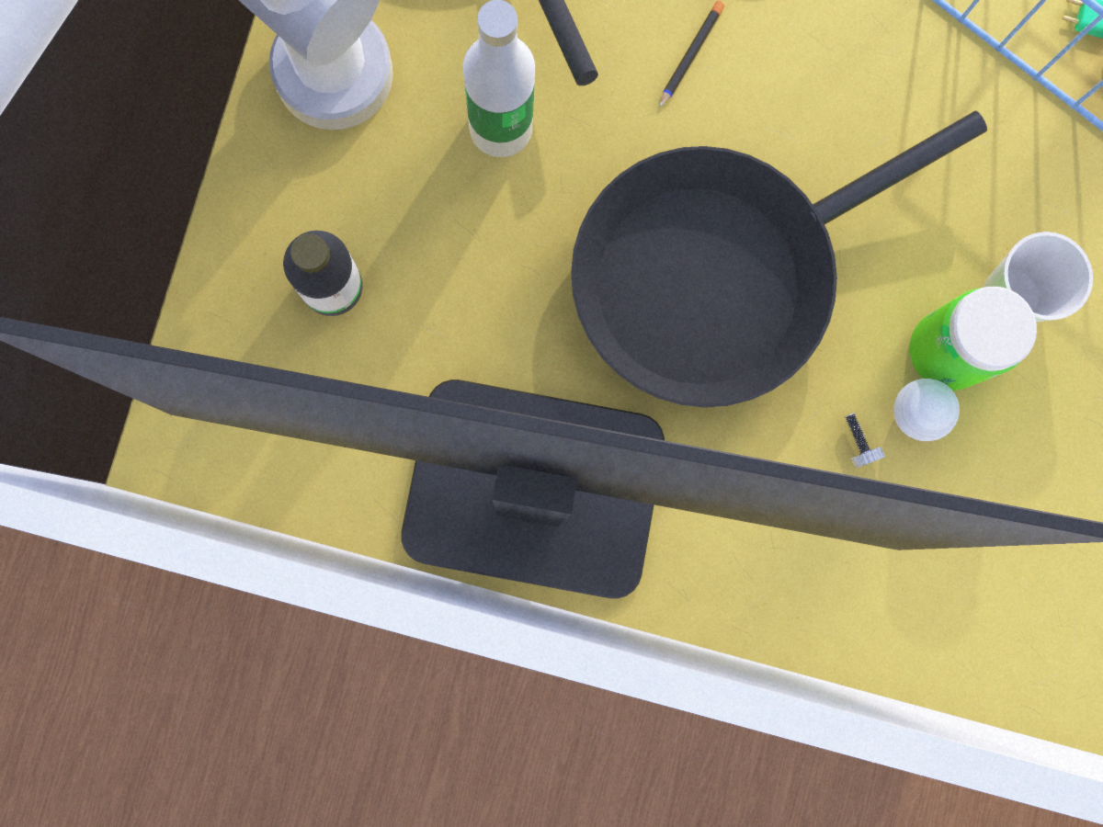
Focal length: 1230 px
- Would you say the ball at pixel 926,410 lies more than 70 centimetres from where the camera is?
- Yes.
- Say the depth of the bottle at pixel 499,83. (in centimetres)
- Roughly 99.9 centimetres.
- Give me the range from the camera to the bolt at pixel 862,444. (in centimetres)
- Looks like 111.4 centimetres.
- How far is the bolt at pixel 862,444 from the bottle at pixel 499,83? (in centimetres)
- Best guess: 45.5 centimetres.
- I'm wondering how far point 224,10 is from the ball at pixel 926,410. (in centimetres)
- Approximately 113.8 centimetres.
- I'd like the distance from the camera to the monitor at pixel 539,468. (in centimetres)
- Maybe 83.3 centimetres.
